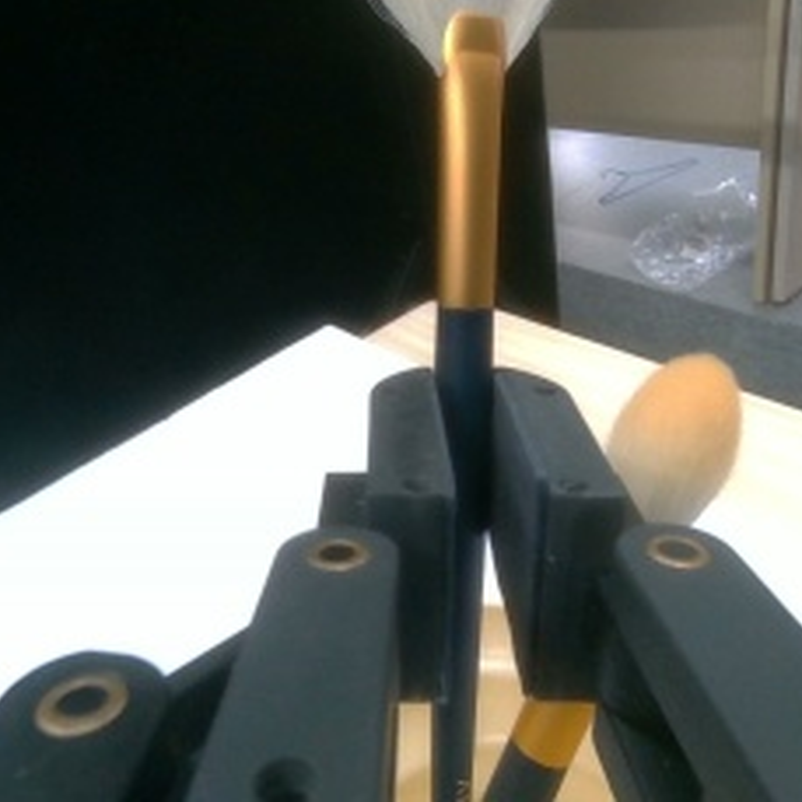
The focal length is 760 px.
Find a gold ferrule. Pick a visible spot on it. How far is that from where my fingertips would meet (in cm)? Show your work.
Where the fingertips would meet: at (451, 425), depth: about 11.2 cm
Gold ferrule: at (471, 85), depth: about 8.5 cm
Ahead = object depth - fingertip depth = 8.5 - 11.2 = -2.7 cm
Right of the fingertips: about 0.0 cm
Down from the fingertips: about -3.9 cm
Distance = sqrt(ahead^2 + right^2 + down^2) = sqrt((-2.7)^2 + 0.0^2 + (-3.9)^2) = 4.7 cm
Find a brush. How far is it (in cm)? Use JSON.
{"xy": [467, 5], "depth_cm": 8.6}
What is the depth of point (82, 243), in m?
0.601
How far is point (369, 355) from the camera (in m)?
0.463
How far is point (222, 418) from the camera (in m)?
0.436
